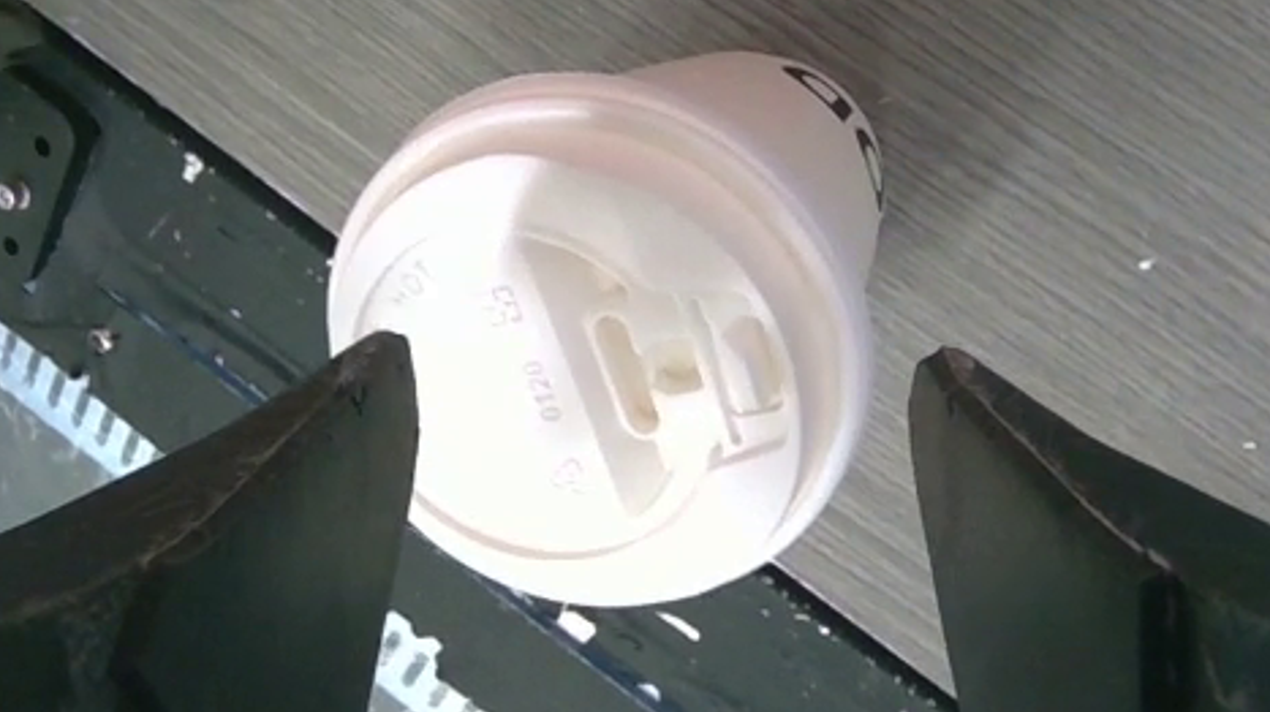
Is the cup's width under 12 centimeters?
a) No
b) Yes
b
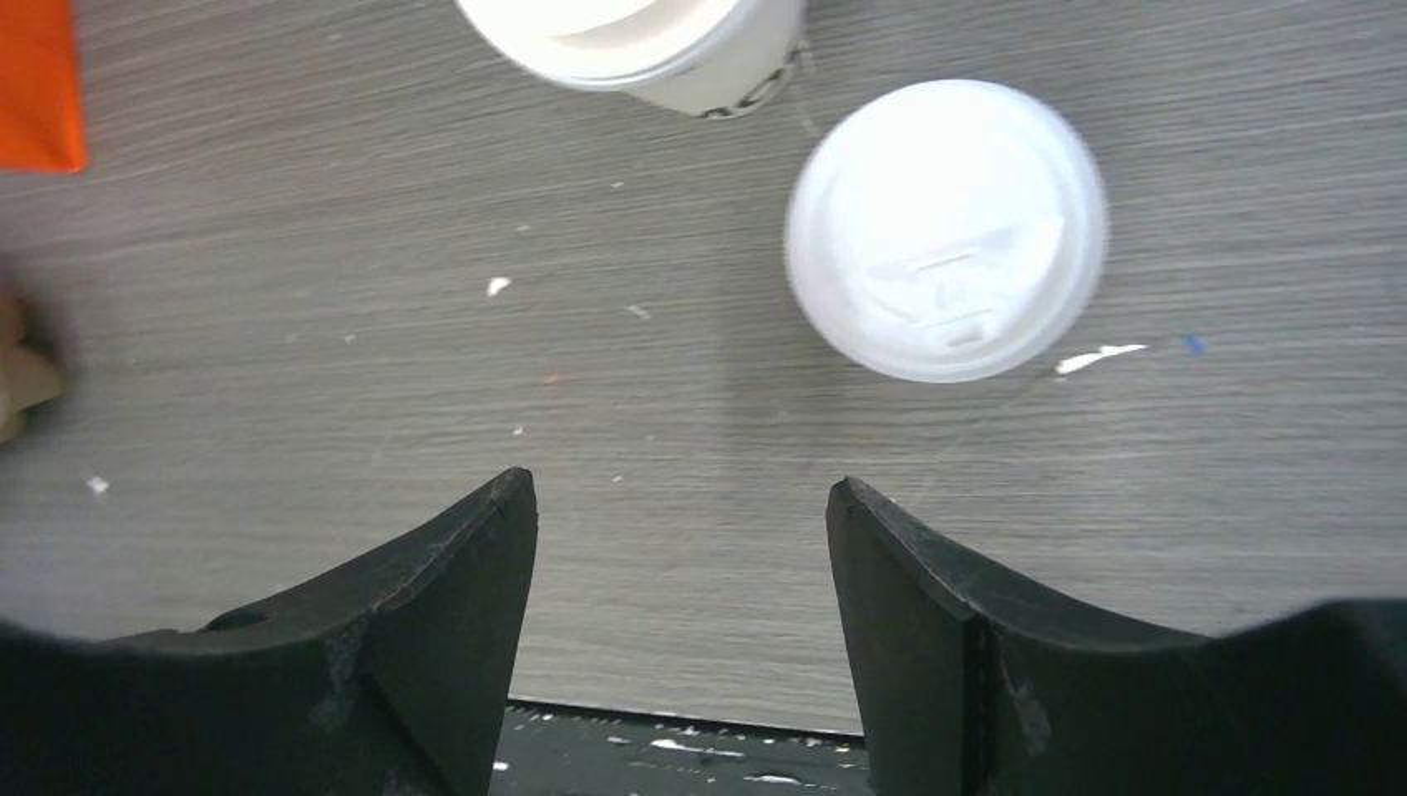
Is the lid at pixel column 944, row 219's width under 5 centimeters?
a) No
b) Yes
a
